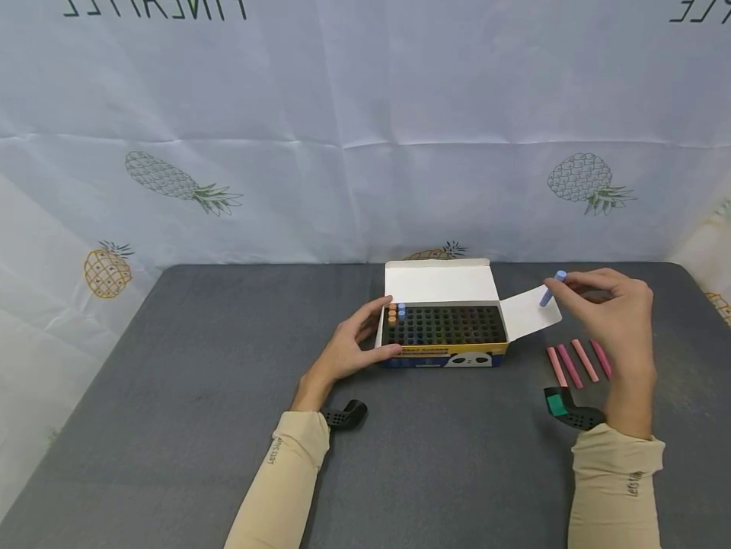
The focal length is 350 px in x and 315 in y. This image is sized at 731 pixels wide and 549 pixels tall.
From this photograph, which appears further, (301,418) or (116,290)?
(116,290)

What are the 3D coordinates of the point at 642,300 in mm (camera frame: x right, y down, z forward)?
(282, 29, 328)

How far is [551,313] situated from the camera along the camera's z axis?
437 millimetres

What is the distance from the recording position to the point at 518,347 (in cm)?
53.0

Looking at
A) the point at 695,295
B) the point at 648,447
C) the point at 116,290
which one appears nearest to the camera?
the point at 648,447

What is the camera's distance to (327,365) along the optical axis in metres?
0.486

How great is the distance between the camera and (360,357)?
0.480 meters

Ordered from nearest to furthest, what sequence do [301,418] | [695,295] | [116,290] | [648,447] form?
[648,447], [301,418], [695,295], [116,290]

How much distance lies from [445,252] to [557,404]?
35.0 centimetres

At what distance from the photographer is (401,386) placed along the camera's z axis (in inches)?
20.15

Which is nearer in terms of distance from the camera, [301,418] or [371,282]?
[301,418]

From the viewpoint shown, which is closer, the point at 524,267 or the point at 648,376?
the point at 648,376

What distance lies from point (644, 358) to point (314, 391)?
37.8 cm

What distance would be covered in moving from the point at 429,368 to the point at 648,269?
49.2cm

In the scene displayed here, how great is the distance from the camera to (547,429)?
0.445 meters

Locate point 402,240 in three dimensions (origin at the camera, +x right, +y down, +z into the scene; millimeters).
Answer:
(66, -68, 618)

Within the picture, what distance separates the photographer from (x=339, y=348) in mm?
499

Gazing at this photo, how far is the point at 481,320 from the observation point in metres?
0.505

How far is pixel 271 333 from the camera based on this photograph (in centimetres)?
59.4

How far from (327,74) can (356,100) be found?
0.140 feet

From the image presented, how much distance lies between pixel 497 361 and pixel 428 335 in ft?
0.391

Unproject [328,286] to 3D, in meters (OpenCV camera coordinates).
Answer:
(-0.068, 0.025, 0.658)

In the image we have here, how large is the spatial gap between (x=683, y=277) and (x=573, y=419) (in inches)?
19.22
